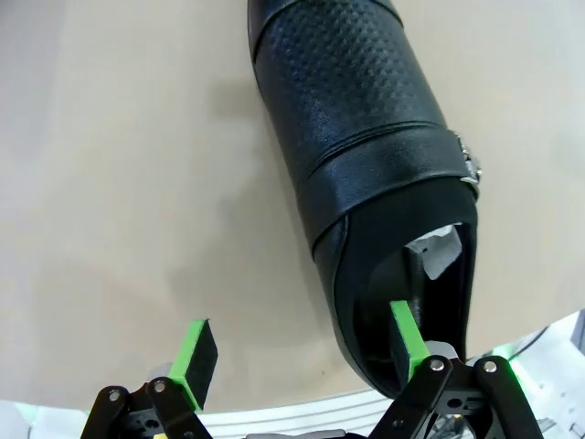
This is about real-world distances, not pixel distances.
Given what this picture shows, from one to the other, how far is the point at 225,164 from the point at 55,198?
11.7cm

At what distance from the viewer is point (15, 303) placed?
0.625ft

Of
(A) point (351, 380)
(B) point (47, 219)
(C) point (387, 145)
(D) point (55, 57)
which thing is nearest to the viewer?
(C) point (387, 145)

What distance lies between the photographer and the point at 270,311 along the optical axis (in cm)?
21.9

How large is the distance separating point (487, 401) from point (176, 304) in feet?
0.621

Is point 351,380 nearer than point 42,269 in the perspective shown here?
No

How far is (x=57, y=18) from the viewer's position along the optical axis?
14.0 centimetres

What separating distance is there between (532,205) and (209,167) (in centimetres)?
25.1

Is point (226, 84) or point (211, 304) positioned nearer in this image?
point (226, 84)

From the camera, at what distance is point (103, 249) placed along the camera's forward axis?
190 mm

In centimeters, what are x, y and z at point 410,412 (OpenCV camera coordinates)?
(3.1, 4.9, 7.4)

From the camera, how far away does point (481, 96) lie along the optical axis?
0.638 ft

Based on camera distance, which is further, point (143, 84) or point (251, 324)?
point (251, 324)

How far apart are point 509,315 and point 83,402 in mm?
402

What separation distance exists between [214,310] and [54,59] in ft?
0.650

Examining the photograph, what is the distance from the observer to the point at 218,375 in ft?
0.756

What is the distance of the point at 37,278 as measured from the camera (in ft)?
0.618

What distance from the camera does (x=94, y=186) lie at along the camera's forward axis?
0.584 ft

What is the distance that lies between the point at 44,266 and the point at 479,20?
0.355 m

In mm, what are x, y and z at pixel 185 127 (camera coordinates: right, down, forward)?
(-63, -56, 177)

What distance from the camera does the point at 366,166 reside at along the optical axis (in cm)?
11.5

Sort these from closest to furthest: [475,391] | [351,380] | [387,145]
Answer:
1. [475,391]
2. [387,145]
3. [351,380]

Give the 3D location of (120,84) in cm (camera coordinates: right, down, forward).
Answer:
(-10.2, -8.2, 16.3)
